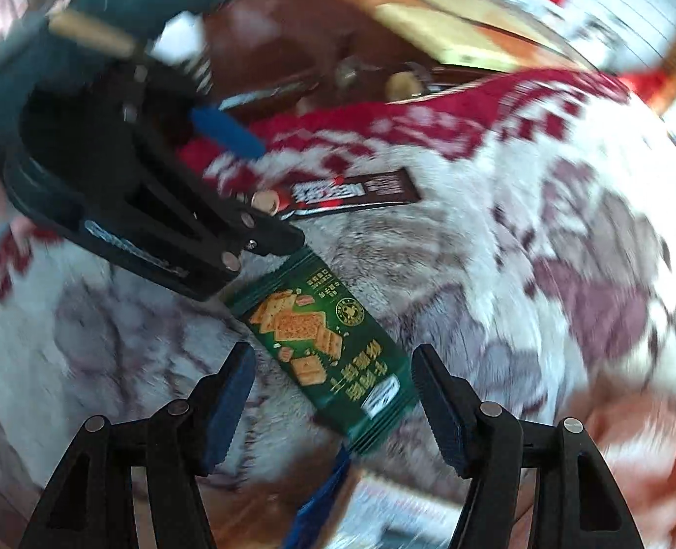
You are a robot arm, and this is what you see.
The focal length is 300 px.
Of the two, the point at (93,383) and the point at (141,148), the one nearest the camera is the point at (141,148).
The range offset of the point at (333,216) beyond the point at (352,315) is 0.03 metres.
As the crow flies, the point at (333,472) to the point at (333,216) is 0.13 metres.
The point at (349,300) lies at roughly 0.14 metres from the camera.
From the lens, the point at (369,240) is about 0.17 metres away.
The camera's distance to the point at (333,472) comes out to 0.11 metres.
